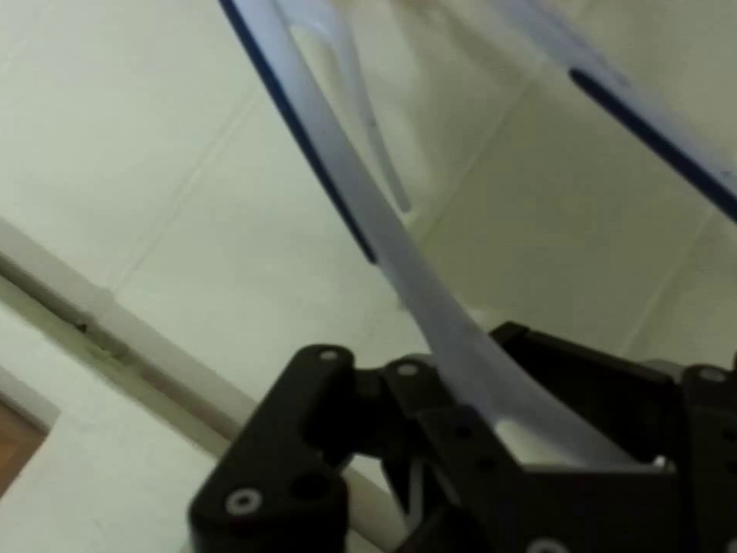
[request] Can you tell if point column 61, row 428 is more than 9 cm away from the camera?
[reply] yes
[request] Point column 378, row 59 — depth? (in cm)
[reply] 21.7 cm
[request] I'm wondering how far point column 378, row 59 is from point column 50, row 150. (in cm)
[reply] 12.8 cm
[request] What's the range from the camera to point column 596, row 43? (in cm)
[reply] 21.3 cm
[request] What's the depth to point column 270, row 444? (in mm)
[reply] 101 mm
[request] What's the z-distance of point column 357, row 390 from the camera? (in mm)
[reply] 129 mm
